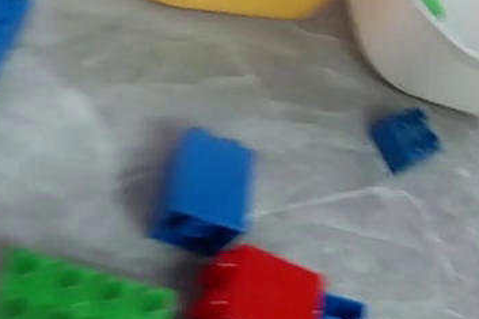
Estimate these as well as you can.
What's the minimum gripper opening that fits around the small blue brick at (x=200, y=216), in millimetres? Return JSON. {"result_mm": 35}
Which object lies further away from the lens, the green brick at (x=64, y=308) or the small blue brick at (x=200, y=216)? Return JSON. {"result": "small blue brick"}
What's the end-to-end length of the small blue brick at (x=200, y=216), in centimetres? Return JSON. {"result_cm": 4.9}
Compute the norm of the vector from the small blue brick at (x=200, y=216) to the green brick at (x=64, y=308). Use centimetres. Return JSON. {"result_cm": 6.2}
